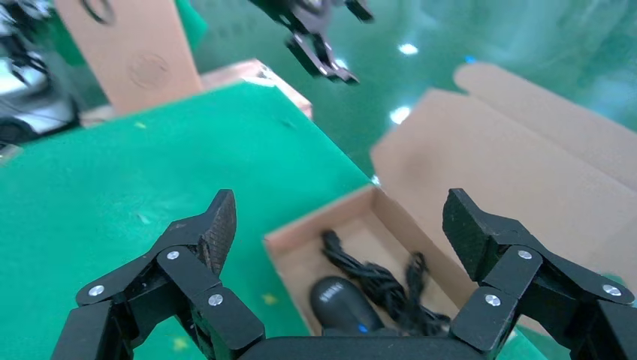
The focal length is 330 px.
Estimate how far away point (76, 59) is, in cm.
139.4
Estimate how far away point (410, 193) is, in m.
0.417
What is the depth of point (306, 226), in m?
0.435
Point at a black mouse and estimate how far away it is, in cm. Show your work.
Pixel: (345, 314)
Edges: (321, 324), (364, 294)
Apparent size = √((364 − 321)² + (324 − 294)²) = 52 px
Physical size ≈ 5.7 cm
Distance from the camera = focal length × physical size ÷ apparent size = 330 × 5.7 ÷ 52 = 36.2 cm
